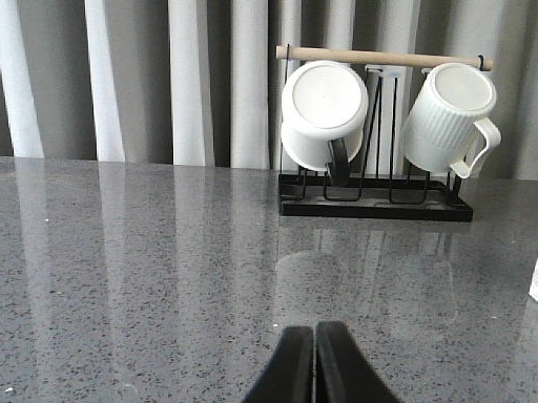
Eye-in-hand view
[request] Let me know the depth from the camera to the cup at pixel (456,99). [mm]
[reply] 522
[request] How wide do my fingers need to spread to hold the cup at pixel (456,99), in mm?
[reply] 96
